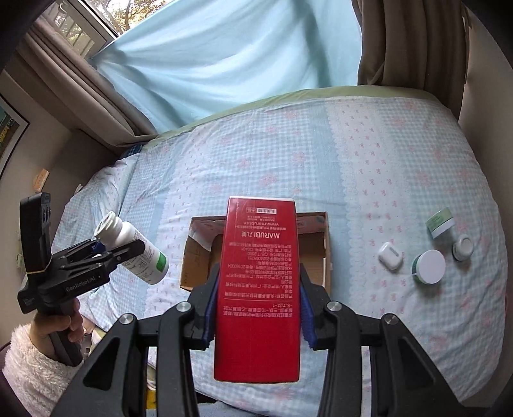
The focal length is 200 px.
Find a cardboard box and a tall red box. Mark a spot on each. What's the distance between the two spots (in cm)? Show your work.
Cardboard box: pixel (312, 253), depth ≈ 42.0 cm
Tall red box: pixel (259, 285), depth ≈ 9.1 cm
Difference in the image plane ≈ 13.0 cm
Depth difference = 42.0 - 9.1 = 32.9 cm
Distance = √(difference in the image plane² + depth difference²) = √(13.0² + 32.9²) = 35.4 cm
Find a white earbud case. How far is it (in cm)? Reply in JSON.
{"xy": [389, 256], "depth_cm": 33.7}
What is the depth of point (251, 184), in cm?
55.6
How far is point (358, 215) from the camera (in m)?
0.41
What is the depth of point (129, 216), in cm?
76.9
